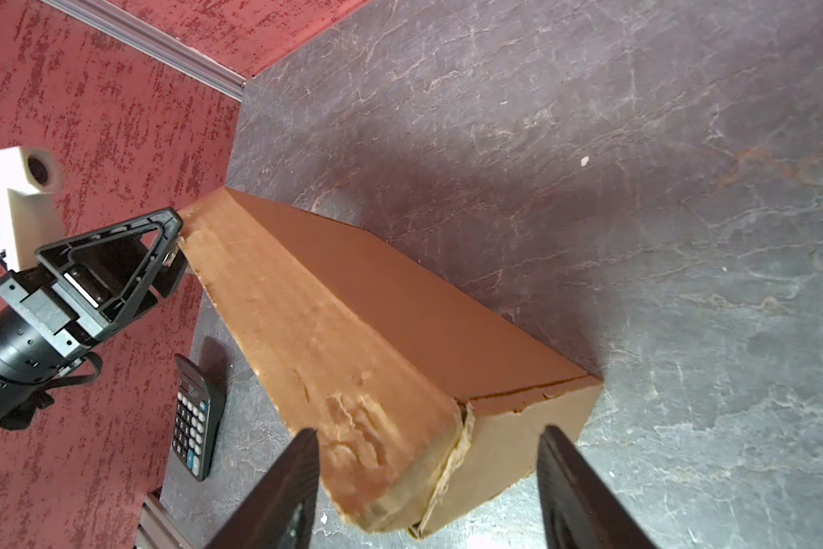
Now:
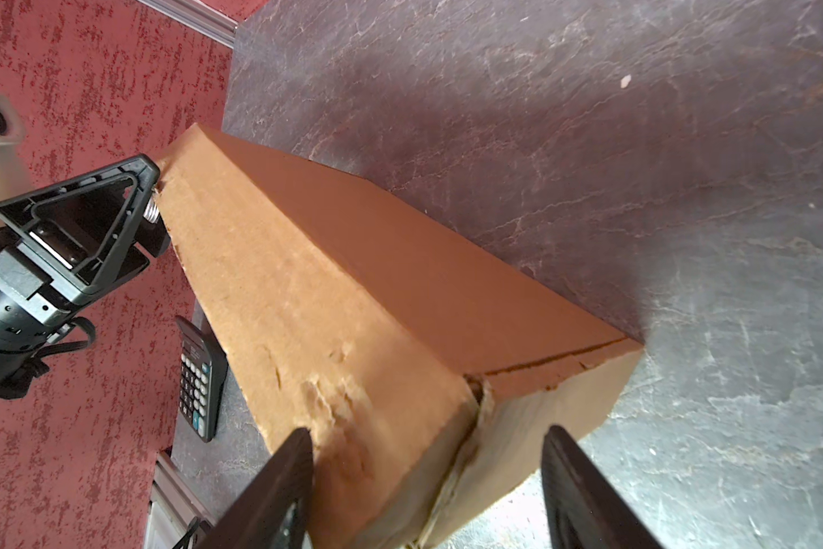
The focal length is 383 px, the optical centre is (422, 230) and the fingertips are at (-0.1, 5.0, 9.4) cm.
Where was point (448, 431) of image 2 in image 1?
[443, 436]
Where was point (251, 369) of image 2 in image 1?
[282, 386]
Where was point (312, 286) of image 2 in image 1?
[336, 328]
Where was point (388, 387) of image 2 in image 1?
[398, 404]
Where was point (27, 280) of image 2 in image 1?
[56, 316]
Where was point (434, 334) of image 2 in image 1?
[432, 368]
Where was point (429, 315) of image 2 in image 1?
[430, 355]
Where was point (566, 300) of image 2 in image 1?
[540, 342]
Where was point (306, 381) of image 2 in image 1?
[330, 396]
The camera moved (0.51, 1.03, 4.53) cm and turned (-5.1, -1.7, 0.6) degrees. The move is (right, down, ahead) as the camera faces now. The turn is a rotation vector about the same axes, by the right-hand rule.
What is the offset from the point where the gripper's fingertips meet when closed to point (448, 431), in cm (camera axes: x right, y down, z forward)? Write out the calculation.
Match in image 1: (443, 436)
Lens distortion: small, but non-square pixels can throw off triangulation
Estimated depth ≈ 8.7 cm
Right of the camera ≈ 0.6 cm
Down from the camera ≈ 4.3 cm
Offset = (right, down, depth) - fingertips = (0.6, 4.3, 8.7) - (-0.1, 5.0, 9.4) = (0.7, -0.7, -0.7) cm
Would the fingertips close on that exact spot? yes
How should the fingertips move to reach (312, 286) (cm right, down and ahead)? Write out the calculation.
Match in image 1: (336, 328)
Lens distortion: small
With the camera's turn undone = (336, 328) rotated by (5.1, 1.7, -0.6) degrees = (350, 293)
Shift in x = 350 - 312 = 38 px
Pixels from centre = 350 - 422 = -72 px
Depth = (focal length · move right - pixels from centre · move ahead) / shift = (383 · 0.51 - (-72) · 4.53) / 38 = (195.33 - (-326.16)) / 38 = 521.49 / 38 = 13.7 cm
Right of the camera = (x - centre x) · depth / focal length = (312 - 422) · 13.7 / 383 = -3.9 cm
Down from the camera = (y - centre y) · depth / focal length = (286 - 230) · 13.7 / 383 = 2.0 cm
Offset = (right, down, depth) - fingertips = (-3.9, 2.0, 13.7) - (-0.1, 5.0, 9.4) = (-3.8, -3.0, 4.3) cm
Would the fingertips close on that exact spot? no
